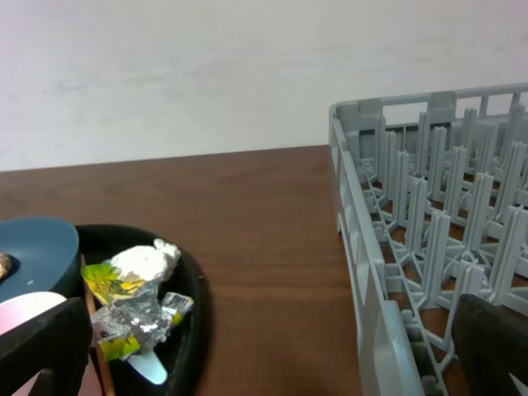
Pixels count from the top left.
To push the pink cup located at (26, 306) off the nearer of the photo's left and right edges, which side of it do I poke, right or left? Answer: right
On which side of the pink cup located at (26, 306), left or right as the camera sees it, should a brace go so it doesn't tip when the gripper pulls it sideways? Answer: right
